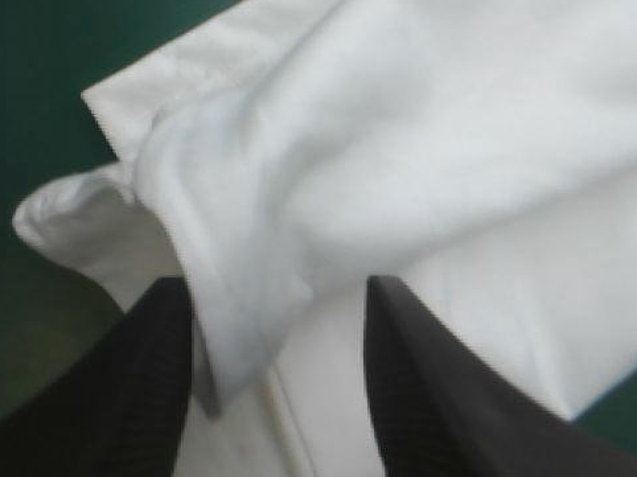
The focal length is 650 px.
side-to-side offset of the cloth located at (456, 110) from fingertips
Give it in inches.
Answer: Probably 2.1 inches right.
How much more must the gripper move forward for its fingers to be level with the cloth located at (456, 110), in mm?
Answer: 83 millimeters along the approach axis.
